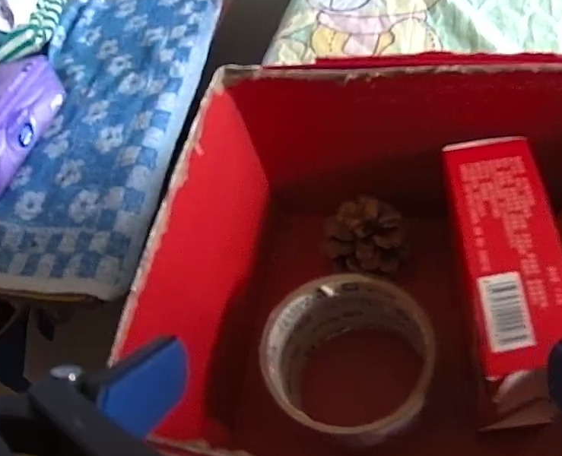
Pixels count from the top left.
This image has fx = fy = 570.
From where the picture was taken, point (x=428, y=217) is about 0.351 metres away.
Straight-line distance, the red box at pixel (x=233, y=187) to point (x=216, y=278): 0.053 metres.
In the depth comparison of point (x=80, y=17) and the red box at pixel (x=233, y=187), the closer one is the red box at pixel (x=233, y=187).
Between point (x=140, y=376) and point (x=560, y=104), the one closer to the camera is point (x=140, y=376).
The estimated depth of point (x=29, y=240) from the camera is 0.504 metres.
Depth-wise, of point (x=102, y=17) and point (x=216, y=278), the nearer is point (x=216, y=278).
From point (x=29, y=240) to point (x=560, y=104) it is 0.462 metres.
